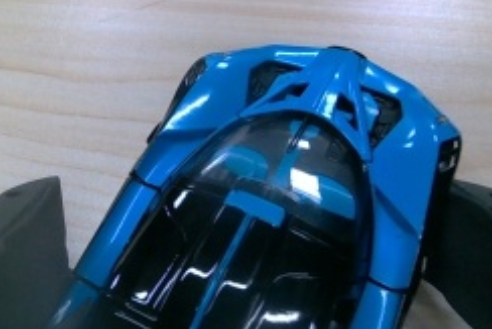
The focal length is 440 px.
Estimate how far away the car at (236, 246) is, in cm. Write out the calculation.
Physical size ≈ 5.4 cm
Endpoints: (115, 201), (406, 309)
Size in the image = sqrt((406 - 115)^2 + (309 - 201)^2) = 310 px
Distance from the camera = focal length * physical size / size in the image = 440 * 5.4 / 310 = 7.7 cm
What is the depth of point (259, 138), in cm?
8.0
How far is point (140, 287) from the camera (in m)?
0.073
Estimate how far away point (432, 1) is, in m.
0.148
